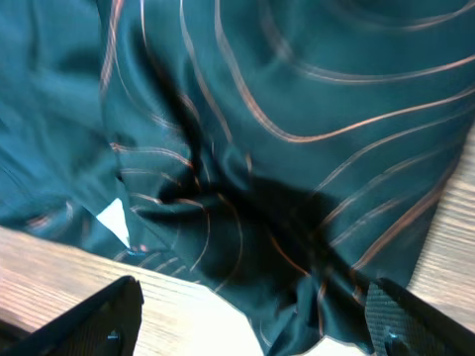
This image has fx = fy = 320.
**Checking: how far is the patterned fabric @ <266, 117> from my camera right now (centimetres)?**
15.6 centimetres

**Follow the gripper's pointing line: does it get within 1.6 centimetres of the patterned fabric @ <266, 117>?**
no

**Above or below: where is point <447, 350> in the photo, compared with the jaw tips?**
below

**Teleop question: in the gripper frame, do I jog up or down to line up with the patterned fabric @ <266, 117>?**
up

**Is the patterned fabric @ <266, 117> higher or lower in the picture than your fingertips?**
higher

